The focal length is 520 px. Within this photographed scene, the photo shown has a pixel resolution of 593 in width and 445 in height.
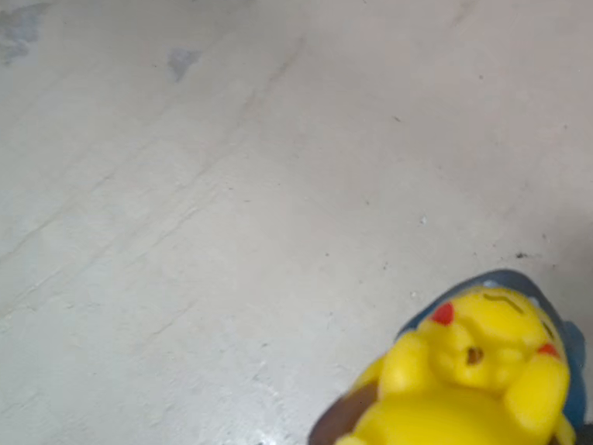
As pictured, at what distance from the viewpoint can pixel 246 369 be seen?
0.21 metres

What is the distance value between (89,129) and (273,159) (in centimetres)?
10.1

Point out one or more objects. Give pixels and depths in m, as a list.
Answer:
- yellow blue-hooded toy (456, 444): 0.070 m

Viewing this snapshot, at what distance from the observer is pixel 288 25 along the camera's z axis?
0.25m

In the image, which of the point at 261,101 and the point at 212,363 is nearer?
the point at 212,363

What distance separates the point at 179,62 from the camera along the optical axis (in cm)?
27.2

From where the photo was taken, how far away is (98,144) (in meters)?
0.28

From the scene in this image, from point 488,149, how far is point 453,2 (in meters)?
0.07

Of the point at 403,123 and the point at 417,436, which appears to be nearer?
the point at 417,436

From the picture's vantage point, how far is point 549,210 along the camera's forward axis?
16.9 centimetres

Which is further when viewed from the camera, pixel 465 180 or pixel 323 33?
pixel 323 33

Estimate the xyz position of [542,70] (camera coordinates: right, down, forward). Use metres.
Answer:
(0.095, -0.056, 0.185)

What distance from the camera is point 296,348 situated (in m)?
0.20

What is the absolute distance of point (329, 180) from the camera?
214mm

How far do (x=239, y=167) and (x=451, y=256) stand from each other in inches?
3.92

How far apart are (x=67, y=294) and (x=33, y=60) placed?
13.0cm

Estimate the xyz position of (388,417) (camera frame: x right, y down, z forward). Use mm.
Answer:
(14, 26, 77)

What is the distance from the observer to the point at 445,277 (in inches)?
7.10
